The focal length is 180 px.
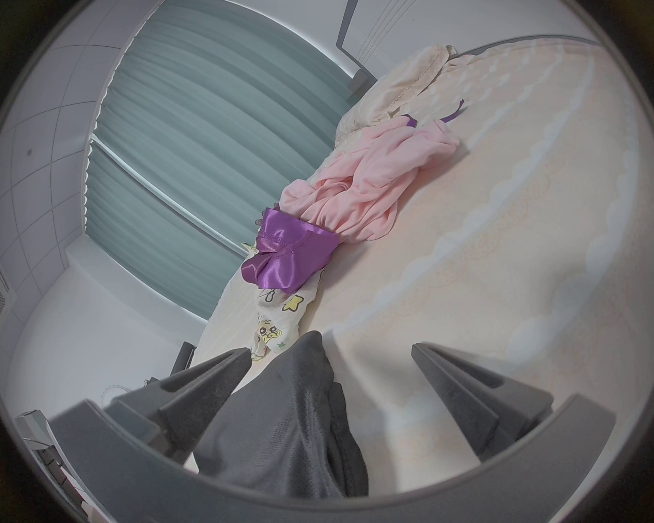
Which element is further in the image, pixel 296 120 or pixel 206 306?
pixel 206 306

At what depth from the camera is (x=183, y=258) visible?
169.5cm

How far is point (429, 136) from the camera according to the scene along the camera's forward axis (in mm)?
127

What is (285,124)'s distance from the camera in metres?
1.118

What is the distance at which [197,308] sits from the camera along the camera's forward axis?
2.161 m

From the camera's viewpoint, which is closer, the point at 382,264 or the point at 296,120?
the point at 382,264

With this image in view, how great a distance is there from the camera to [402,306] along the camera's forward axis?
4.41 inches

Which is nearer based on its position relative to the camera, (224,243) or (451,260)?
(451,260)

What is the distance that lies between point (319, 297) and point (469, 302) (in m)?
0.148

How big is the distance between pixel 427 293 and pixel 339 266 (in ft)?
0.373

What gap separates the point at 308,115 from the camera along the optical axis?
1.101 metres

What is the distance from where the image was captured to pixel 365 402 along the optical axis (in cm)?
9.0

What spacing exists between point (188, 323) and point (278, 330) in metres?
2.847

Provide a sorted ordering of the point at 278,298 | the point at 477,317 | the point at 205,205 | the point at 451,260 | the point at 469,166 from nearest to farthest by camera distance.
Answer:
the point at 477,317 < the point at 451,260 < the point at 469,166 < the point at 278,298 < the point at 205,205

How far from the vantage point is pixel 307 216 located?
0.207 m

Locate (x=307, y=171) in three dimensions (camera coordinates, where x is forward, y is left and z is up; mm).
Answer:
(1341, 158, 738)

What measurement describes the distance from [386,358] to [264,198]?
157.9cm

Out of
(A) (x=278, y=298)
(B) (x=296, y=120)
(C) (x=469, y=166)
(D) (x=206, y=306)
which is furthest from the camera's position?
(D) (x=206, y=306)

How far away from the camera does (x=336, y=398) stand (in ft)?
0.332

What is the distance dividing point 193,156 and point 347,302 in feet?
5.780

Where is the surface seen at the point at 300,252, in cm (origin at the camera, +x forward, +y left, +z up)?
(15.7, 2.3, 0.9)

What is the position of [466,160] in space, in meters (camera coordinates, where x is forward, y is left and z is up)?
(0.126, -0.133, 0.096)

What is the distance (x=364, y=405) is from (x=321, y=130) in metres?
1.552
